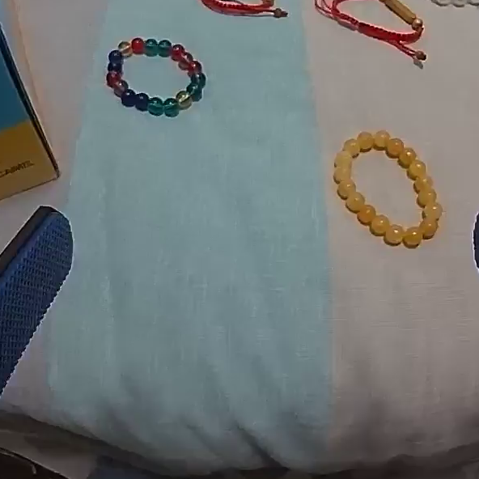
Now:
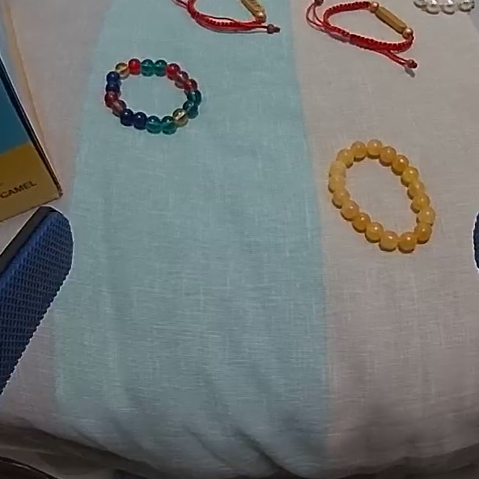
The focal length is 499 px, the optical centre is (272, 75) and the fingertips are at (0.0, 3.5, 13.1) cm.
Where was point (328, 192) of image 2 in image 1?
[333, 183]
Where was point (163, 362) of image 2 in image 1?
[162, 354]
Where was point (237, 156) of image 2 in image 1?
[243, 144]
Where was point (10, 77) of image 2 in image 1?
[12, 51]
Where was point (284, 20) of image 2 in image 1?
[292, 6]
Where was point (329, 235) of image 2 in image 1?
[335, 227]
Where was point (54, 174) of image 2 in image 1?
[53, 155]
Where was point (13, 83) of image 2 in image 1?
[14, 58]
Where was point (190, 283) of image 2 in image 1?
[193, 273]
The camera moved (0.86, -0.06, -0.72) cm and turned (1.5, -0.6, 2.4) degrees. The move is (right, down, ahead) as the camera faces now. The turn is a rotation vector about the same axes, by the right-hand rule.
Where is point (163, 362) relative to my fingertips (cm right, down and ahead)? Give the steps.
In image 1: (162, 354)
Lens distortion: too large to triangulate
Depth by eye ≈ 21.4 cm
Right of the camera ≈ -5.4 cm
Down from the camera ≈ 14.3 cm
From the fingertips = (right, down, depth) − fingertips = (-5.4, 14.3, 21.4) − (0.0, 3.5, 13.1) = (-5.4, 10.8, 8.3) cm
If I closed now, would that point be between the fingertips? no
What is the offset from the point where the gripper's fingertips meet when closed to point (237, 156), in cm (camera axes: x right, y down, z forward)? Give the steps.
In image 1: (243, 144)
Lens distortion: small
Without the rotation = (243, 144) rotated by (-1.5, 0.6, -2.4) degrees = (251, 158)
Disparity in x = 251 − 237 = 14 px
Pixels from centre = 251 − 272 = -21 px
Depth = (focal length × move right − pixels from centre × move ahead) / disparity = (499 × 0.86 − (-21) × (-0.72)) / 14 = (429.14 − 15.12) / 14 = 414.02 / 14 = 29.6 cm
Right of the camera = (x − centre x) × depth / focal length = (237 − 272) × 29.6 / 499 = -2.1 cm
Down from the camera = (y − centre y) × depth / focal length = (156 − 75) × 29.6 / 499 = 4.8 cm
From the fingertips = (right, down, depth) − fingertips = (-2.1, 4.8, 29.6) − (0.0, 3.5, 13.1) = (-2.1, 1.3, 16.5) cm
If I closed now, would that point be between the fingertips? no
